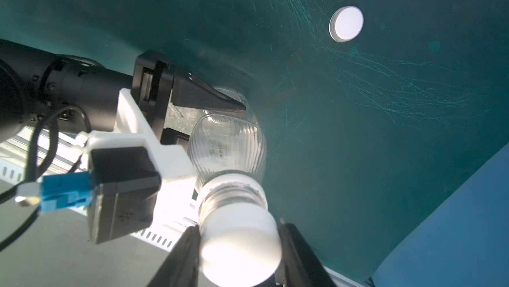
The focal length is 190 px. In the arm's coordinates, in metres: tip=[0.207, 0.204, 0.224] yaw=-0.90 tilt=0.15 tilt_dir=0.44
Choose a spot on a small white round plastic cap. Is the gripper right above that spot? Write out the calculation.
Small white round plastic cap: at (240, 252)
Going straight down, the gripper lands at: (234, 115)
Error right in the picture ~ -0.003 m
Error up in the picture ~ 0.003 m
Picture right, in the arm's axes = (cos(yaw), sin(yaw)) = (cos(-0.90), sin(-0.90)) = (0.622, -0.783)
Picture up, in the arm's axes = (-sin(yaw), cos(yaw)) = (0.783, 0.622)
Move = error right * picture right + error up * picture up = -0.003 * (0.622, -0.783) + 0.003 * (0.783, 0.622) = (0.000, 0.004) m
New position = tip + move = (0.207, 0.204) + (0.000, 0.004) = (0.207, 0.208) m
Length of the move = sqrt(0.000**2 + 0.004**2) = 0.004 m
Lined up (within 0.02 m)? 0.004 < 0.02, so yes
